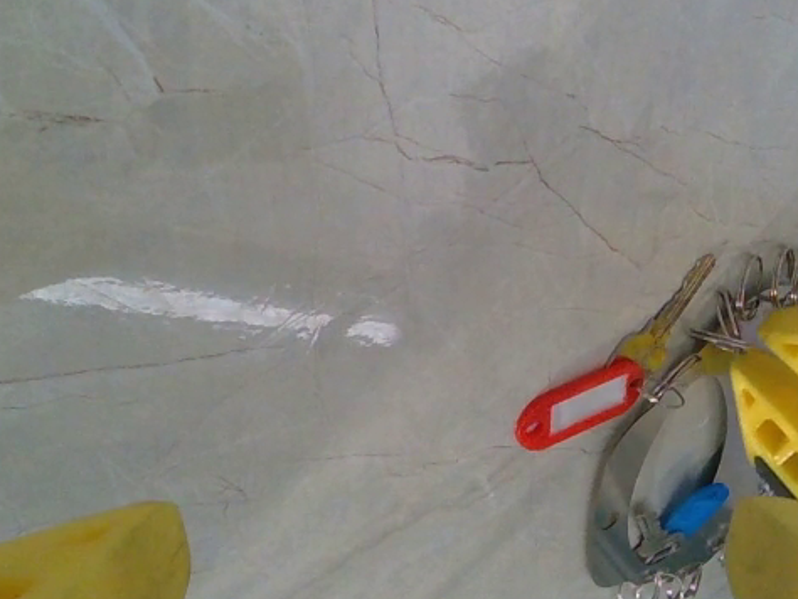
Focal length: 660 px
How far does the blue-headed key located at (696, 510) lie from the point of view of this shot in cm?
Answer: 29
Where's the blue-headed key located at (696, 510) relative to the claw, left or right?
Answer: right
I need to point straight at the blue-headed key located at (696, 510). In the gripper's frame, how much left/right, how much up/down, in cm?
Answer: right by 11, down by 15
